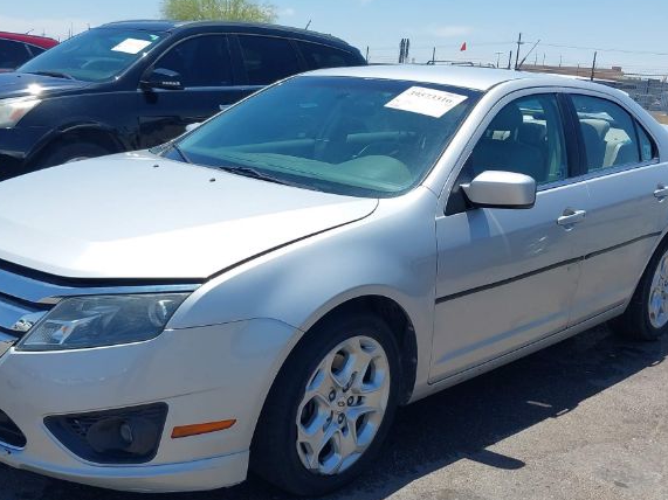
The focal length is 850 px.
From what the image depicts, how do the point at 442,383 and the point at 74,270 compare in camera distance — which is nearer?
the point at 74,270

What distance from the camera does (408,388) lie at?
12.1ft

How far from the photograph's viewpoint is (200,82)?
739 centimetres

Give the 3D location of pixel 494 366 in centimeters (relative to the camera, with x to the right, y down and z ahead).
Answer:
(77, 56, 416)

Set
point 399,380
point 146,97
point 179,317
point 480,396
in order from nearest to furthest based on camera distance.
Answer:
1. point 179,317
2. point 399,380
3. point 480,396
4. point 146,97

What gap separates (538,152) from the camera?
4.45 metres

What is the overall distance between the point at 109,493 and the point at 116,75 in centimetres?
449

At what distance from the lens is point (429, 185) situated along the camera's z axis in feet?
12.1

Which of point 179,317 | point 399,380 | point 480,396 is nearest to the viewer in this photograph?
point 179,317

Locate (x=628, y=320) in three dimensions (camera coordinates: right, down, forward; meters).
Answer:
(1.85, 0.44, 5.49)

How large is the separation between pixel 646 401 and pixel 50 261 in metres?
3.34

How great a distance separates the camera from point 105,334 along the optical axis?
108 inches

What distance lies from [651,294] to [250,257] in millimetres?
3390

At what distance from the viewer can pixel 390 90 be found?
4.38 meters

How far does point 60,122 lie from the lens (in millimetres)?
6436

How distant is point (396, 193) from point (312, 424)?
1.05 m

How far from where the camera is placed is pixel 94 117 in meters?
6.61

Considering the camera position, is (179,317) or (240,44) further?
(240,44)

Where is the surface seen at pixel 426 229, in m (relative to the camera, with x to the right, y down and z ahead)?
(0.38, -0.09, 3.58)

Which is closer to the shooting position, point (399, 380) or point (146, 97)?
point (399, 380)

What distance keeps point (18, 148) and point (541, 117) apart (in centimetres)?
387

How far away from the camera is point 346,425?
133 inches

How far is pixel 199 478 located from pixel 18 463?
619 millimetres
